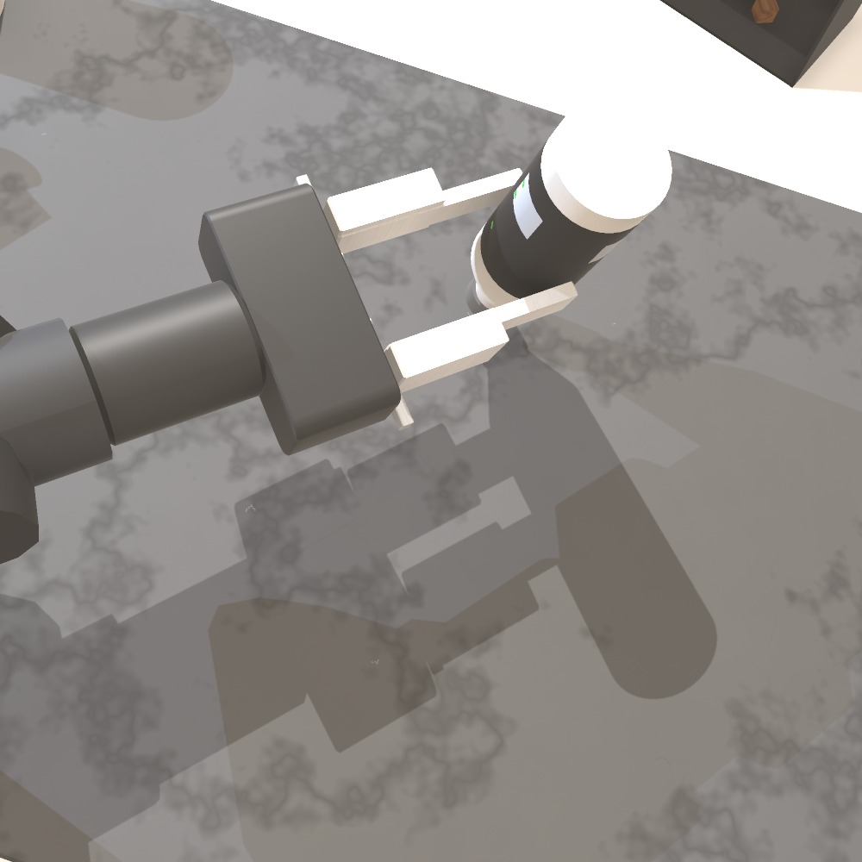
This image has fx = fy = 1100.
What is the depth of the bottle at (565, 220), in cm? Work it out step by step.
True span ≈ 5.5 cm
Edge pixels: (515, 182), (607, 252)
Apparent span = √((607 − 515)² + (252 − 182)²) = 116 px
Depth = focal length × true span ÷ apparent span = 1100 × 5.5 ÷ 116 = 52.2 cm
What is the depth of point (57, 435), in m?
0.45
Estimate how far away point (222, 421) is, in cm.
61.4
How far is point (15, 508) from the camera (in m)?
0.43
